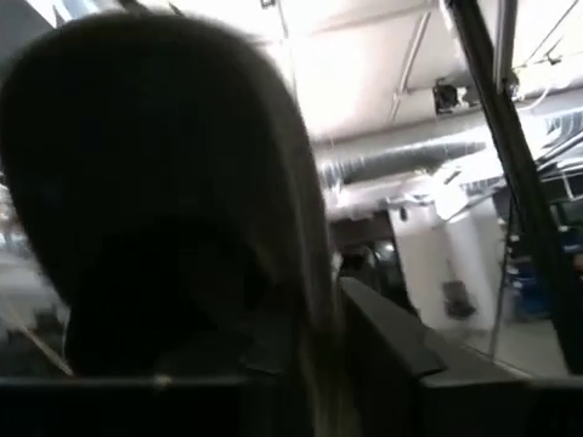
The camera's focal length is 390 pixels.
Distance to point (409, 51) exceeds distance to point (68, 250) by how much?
3.08 metres
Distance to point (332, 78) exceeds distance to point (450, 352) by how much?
3.29 metres
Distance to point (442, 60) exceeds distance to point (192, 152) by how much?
3.30 metres
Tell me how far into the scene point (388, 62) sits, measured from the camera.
3.30 metres
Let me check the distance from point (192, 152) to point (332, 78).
3.46 metres
